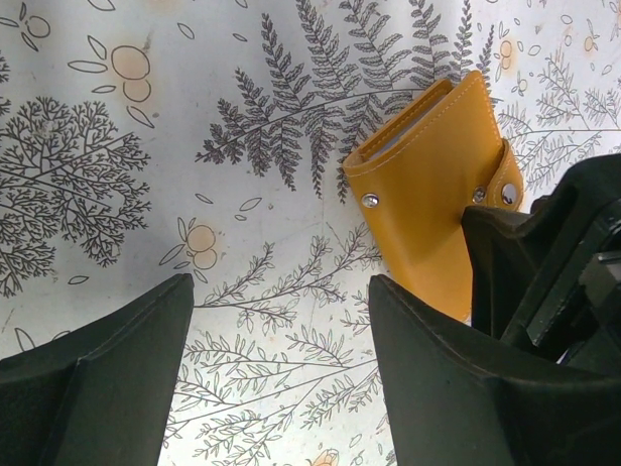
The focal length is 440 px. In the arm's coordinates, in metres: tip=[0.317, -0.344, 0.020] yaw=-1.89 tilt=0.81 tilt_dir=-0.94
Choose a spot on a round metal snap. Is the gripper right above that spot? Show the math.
Round metal snap: at (368, 199)
Spot straight below the gripper: (254, 267)
Gap right in the image ≈ 0.046 m
Gap up in the image ≈ 0.025 m
Image right, in the arm's axes = (cos(yaw), sin(yaw)) = (cos(-1.89), sin(-1.89)) = (-0.314, -0.949)
Image up, in the arm's axes = (-sin(yaw), cos(yaw)) = (0.949, -0.314)
Move = gap right · image right + gap up · image up = 0.046 · (-0.314, -0.949) + 0.025 · (0.949, -0.314) = (0.009, -0.052) m
New position = tip + move = (0.317, -0.344) + (0.009, -0.052) = (0.326, -0.396) m
Distance to move = √(0.009² + (-0.052)²) = 0.053 m
Lined up (within 0.02 m)? 0.053 ≥ 0.02, so no
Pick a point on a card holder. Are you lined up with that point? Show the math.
Card holder: at (433, 165)
Spot straight below the gripper: (254, 267)
Gap right in the image ≈ 0.072 m
Gap up in the image ≈ 0.037 m
Image right, in the arm's axes = (cos(yaw), sin(yaw)) = (cos(-1.89), sin(-1.89)) = (-0.314, -0.949)
Image up, in the arm's axes = (-sin(yaw), cos(yaw)) = (0.949, -0.314)
Move = gap right · image right + gap up · image up = 0.072 · (-0.314, -0.949) + 0.037 · (0.949, -0.314) = (0.013, -0.080) m
New position = tip + move = (0.317, -0.344) + (0.013, -0.080) = (0.330, -0.424) m
Distance to move = √(0.013² + (-0.080)²) = 0.081 m
Lined up (within 0.02 m)? 0.081 ≥ 0.02, so no
